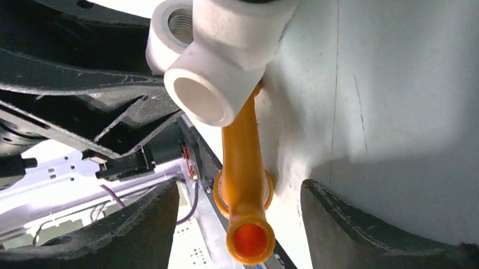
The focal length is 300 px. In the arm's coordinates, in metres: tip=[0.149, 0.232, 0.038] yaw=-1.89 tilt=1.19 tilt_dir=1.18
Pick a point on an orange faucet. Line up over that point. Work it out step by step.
Orange faucet: at (242, 187)
Where the gripper would land: (238, 185)
Gap right in the image ~ 0.004 m
Gap up in the image ~ 0.003 m
Image right, in the arm's axes = (cos(yaw), sin(yaw)) = (cos(-1.89), sin(-1.89)) = (-0.314, -0.949)
Image up, in the arm's axes = (-sin(yaw), cos(yaw)) = (0.949, -0.314)
Move = gap right * image right + gap up * image up = 0.004 * (-0.314, -0.949) + 0.003 * (0.949, -0.314) = (0.002, -0.005) m
Target = tip + move = (0.149, 0.232) + (0.002, -0.005) = (0.151, 0.227) m
Length of the move = sqrt(0.002**2 + (-0.005)**2) = 0.005 m
Already lined up (within 0.02 m)? 0.005 < 0.02, so yes
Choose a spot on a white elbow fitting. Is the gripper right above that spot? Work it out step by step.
White elbow fitting: at (216, 72)
Where the gripper would land: (238, 185)
Gap right in the image ~ -0.009 m
Gap up in the image ~ 0.060 m
Image right, in the arm's axes = (cos(yaw), sin(yaw)) = (cos(-1.89), sin(-1.89)) = (-0.314, -0.949)
Image up, in the arm's axes = (-sin(yaw), cos(yaw)) = (0.949, -0.314)
Move = gap right * image right + gap up * image up = -0.009 * (-0.314, -0.949) + 0.060 * (0.949, -0.314) = (0.060, -0.010) m
Target = tip + move = (0.149, 0.232) + (0.060, -0.010) = (0.209, 0.222) m
Length of the move = sqrt(0.060**2 + (-0.010)**2) = 0.061 m
Lined up (within 0.02 m)? 0.061 >= 0.02, so no
